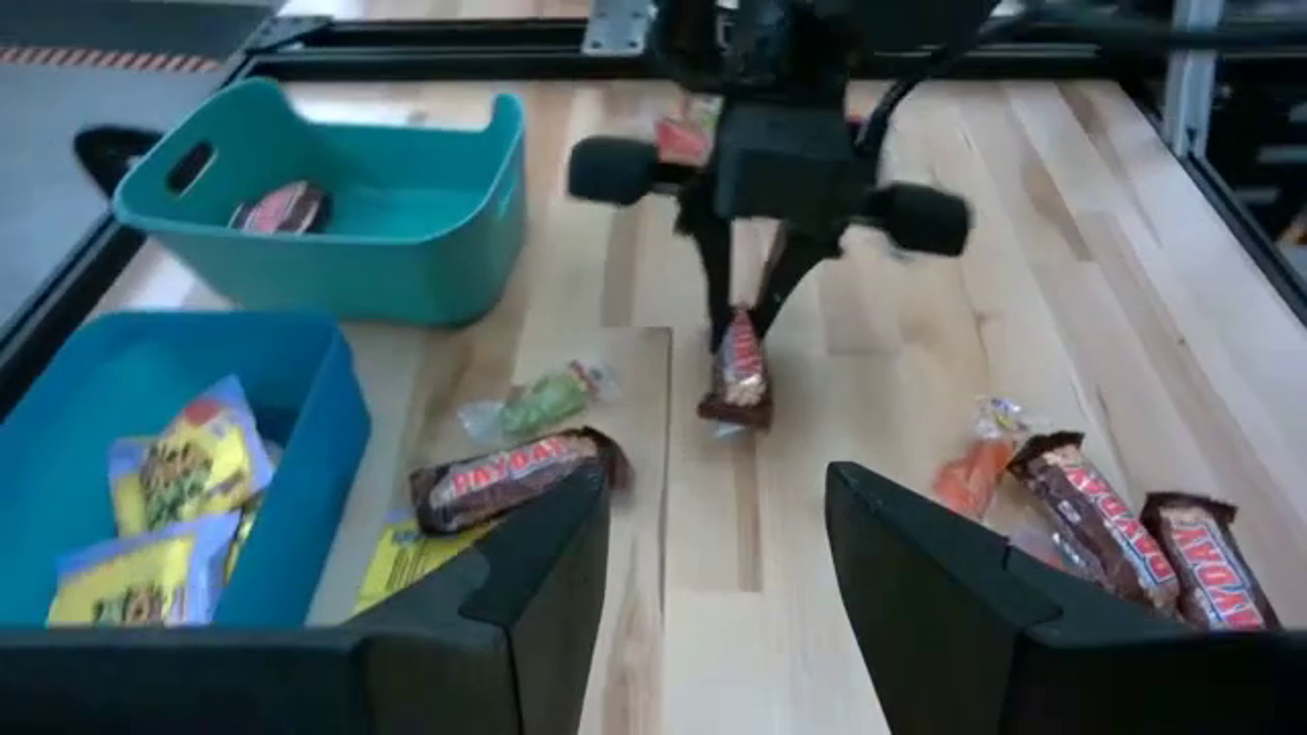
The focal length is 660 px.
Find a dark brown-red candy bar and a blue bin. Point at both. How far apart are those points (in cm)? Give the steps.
Dark brown-red candy bar: at (464, 491), depth ≈ 29.5 cm
Blue bin: at (411, 256), depth ≈ 32.5 cm
Gap across the image ≈ 11.6 cm
Depth gap = 32.5 - 29.5 = 3.0 cm
Total distance = sqrt(gap across the image^2 + depth gap^2) = sqrt(11.6^2 + 3.0^2) = 12.0 cm
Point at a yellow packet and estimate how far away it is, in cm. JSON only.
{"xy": [143, 580], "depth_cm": 27.9}
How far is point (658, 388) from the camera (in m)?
0.36
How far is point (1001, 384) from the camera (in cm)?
35.5
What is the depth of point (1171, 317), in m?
0.38
